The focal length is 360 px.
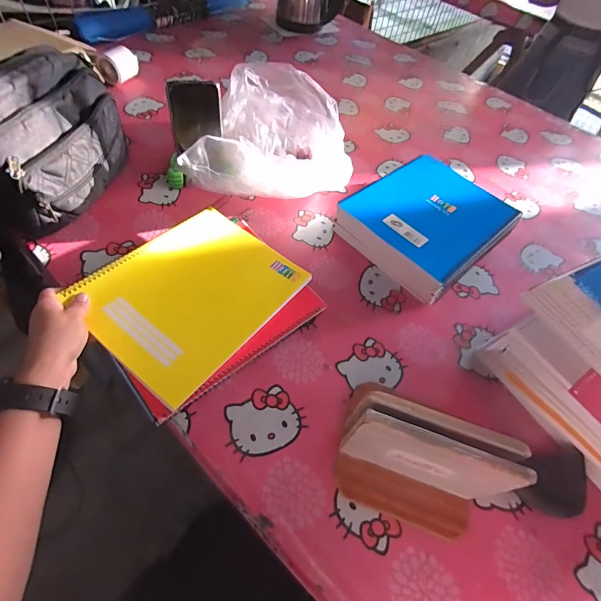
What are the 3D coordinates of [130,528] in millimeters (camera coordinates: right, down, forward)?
(-507, 681, 1066)

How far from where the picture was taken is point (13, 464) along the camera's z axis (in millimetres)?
308

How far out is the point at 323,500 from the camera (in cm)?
37.7

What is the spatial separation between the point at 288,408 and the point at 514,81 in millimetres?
1743

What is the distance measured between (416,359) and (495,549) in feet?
0.712

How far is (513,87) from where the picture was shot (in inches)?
58.87

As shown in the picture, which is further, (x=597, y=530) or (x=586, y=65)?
(x=586, y=65)

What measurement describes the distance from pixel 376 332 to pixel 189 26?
1.073 m

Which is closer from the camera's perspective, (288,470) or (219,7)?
(288,470)

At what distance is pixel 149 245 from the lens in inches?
19.38

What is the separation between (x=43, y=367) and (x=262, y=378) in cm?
22.7

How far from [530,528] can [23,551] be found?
0.490 m

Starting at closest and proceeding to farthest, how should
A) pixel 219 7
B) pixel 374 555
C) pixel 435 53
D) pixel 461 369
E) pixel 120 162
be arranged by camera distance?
pixel 374 555 → pixel 461 369 → pixel 120 162 → pixel 219 7 → pixel 435 53

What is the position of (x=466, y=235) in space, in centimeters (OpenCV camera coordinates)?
(25.8, -10.2, 55.5)

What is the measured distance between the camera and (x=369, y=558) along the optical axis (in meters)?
0.355

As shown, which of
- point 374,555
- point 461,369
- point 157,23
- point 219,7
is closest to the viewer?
point 374,555

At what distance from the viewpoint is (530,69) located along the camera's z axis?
1410mm

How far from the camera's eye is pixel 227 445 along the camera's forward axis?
0.398 metres

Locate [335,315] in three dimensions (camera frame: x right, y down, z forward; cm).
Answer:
(5.1, 2.2, 51.3)

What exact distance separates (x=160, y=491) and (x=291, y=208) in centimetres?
98.7

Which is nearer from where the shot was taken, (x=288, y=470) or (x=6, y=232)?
(x=288, y=470)

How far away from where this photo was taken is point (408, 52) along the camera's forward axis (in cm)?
113.9

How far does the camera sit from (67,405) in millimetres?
347
